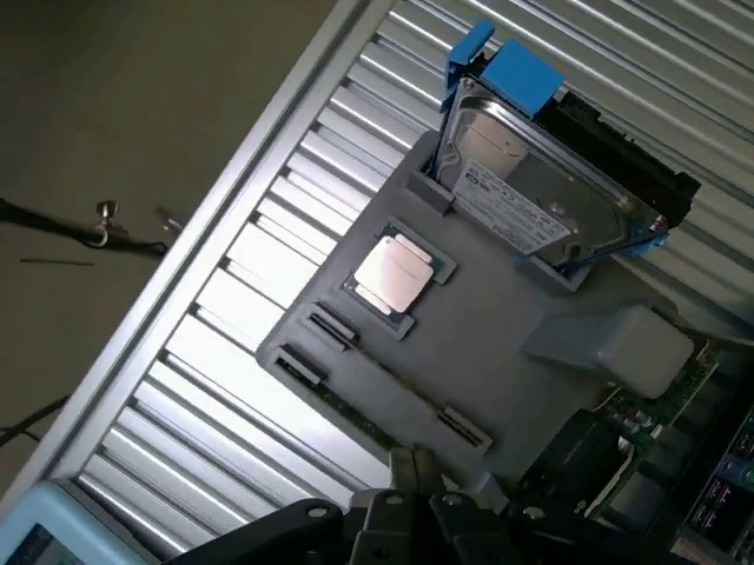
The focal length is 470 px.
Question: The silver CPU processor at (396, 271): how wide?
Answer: About 4.1 cm.

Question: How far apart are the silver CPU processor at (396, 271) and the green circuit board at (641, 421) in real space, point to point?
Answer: About 16.5 cm.

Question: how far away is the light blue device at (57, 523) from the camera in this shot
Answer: About 29.0 cm.

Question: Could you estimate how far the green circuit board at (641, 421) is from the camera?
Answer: About 24.4 cm.

